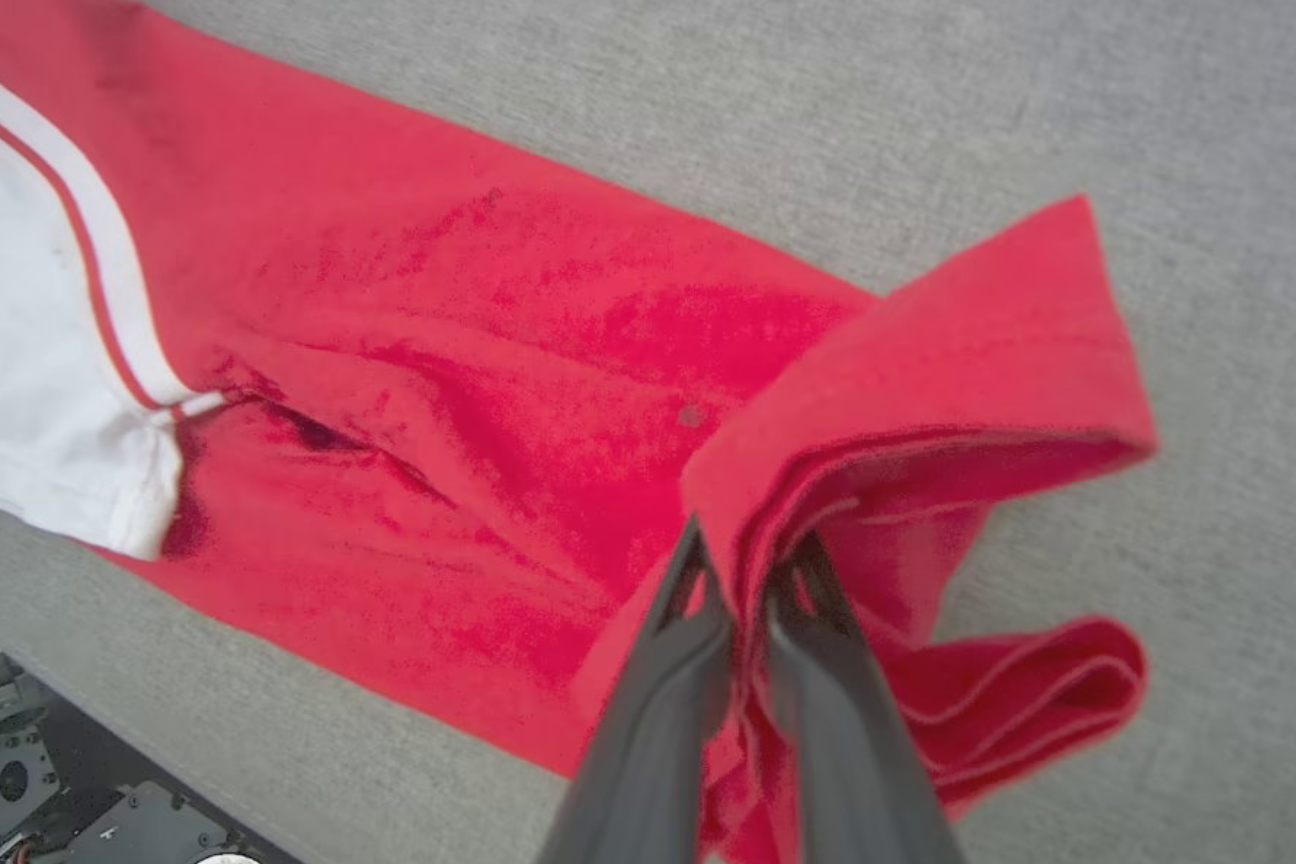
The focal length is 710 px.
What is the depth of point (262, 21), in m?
0.221
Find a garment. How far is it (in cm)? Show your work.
Position in the image: (303, 345)
Edge pixels: (455, 725), (582, 175)
Size in the image = √((582 − 455)² + (725 − 175)²) = 564 px
Real size ≈ 14.9 cm
Depth = focal length × real size ÷ size in the image = 710 × 14.9 ÷ 564 = 18.8 cm
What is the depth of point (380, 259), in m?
0.190
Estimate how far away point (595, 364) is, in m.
0.178
